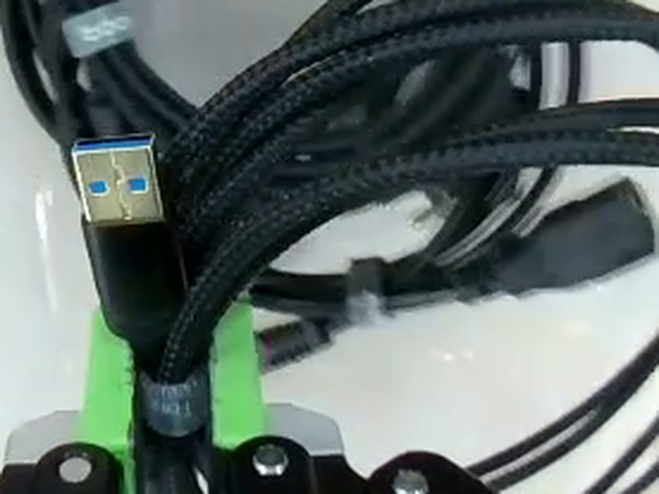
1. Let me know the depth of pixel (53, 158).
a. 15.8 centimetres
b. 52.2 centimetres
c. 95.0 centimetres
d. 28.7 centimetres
d
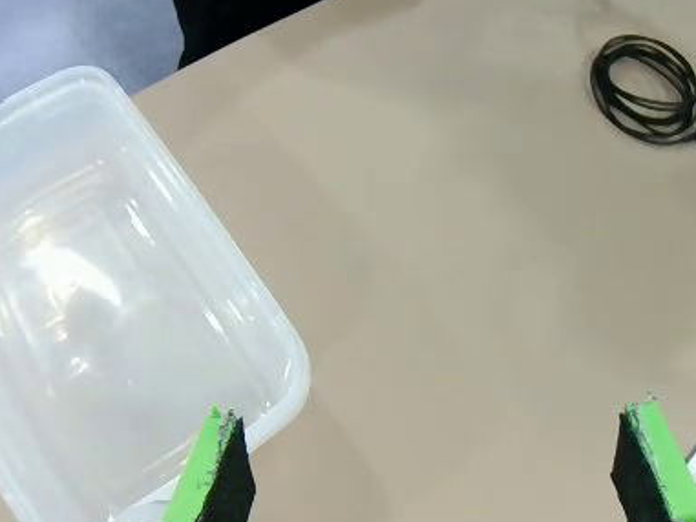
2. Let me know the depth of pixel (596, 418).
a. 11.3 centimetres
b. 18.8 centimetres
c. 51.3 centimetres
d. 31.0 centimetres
c
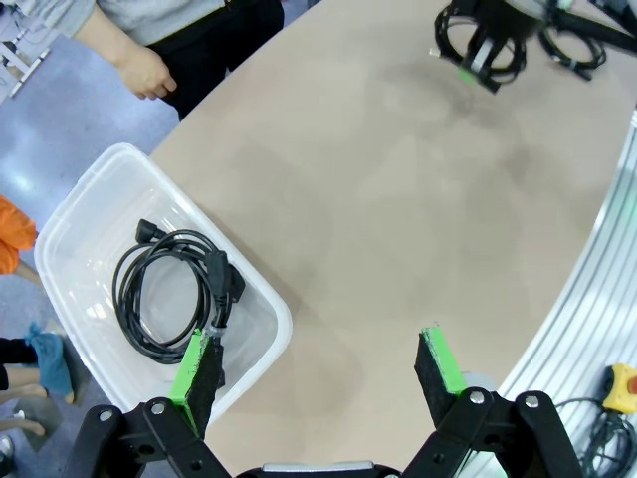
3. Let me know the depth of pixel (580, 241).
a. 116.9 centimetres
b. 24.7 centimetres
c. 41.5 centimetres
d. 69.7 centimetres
c
